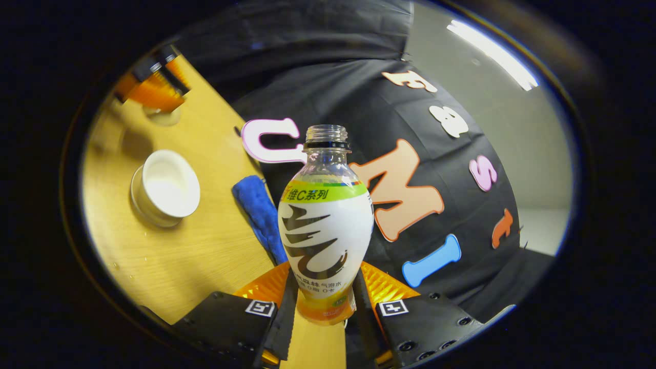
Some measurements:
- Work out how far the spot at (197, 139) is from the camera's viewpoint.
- around 32.7 cm
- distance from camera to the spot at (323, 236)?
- around 7.3 cm
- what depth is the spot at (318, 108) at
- around 83.0 cm
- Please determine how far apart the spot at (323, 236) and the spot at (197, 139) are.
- around 48.4 cm
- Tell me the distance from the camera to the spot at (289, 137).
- around 78.5 cm
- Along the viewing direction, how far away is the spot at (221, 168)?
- around 41.3 cm
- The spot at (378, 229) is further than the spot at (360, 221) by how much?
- around 49.9 cm
